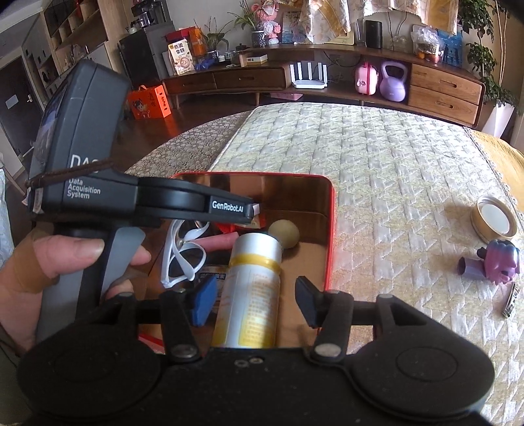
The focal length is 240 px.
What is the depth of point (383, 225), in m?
0.25
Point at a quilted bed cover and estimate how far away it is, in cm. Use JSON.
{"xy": [408, 178], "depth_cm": 29.8}
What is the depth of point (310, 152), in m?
0.37
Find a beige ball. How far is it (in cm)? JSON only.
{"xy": [282, 229], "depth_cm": 23.5}
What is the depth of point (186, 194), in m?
0.12
